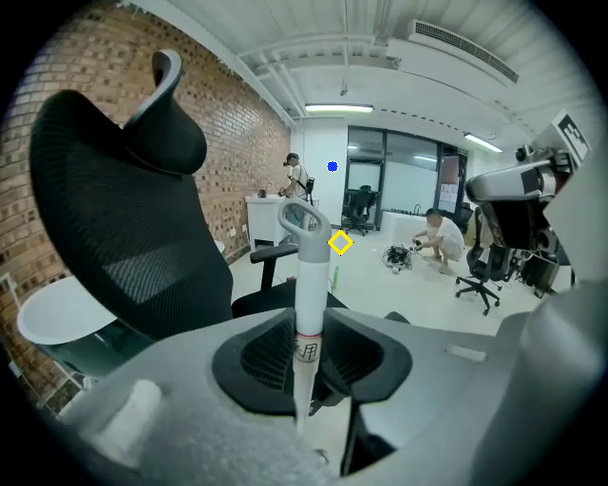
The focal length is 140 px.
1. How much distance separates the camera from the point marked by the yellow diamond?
About 2.66 m.
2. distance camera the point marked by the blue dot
About 3.15 m.
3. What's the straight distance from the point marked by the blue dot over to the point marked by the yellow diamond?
About 1.85 m.
